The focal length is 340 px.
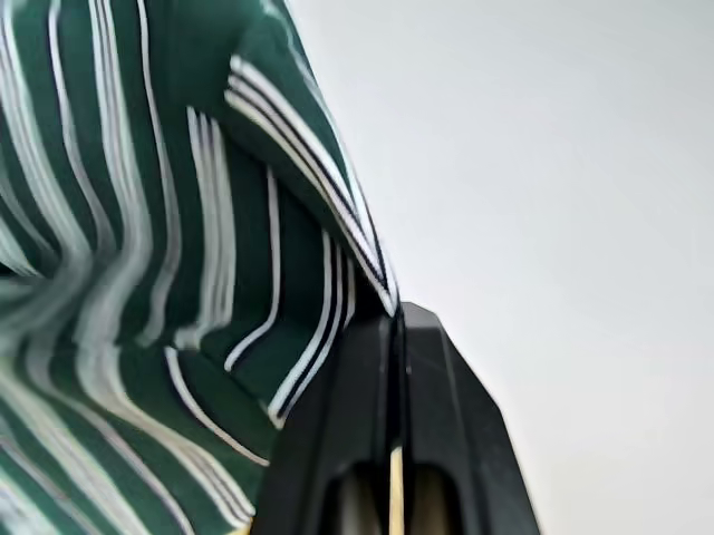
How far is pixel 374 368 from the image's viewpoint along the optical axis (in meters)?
0.065

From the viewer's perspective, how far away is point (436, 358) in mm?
66

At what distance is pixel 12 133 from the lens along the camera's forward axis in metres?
0.123

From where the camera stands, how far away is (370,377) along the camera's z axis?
0.063m

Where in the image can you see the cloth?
[223,223]

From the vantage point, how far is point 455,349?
0.228 feet

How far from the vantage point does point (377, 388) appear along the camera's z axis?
2.43 inches

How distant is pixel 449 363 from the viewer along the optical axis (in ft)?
0.214

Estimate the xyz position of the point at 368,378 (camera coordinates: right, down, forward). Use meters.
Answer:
(0.002, 0.017, 0.063)

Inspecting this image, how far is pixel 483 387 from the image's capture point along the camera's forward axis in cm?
6.3

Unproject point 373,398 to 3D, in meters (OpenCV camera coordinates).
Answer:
(0.002, 0.020, 0.060)
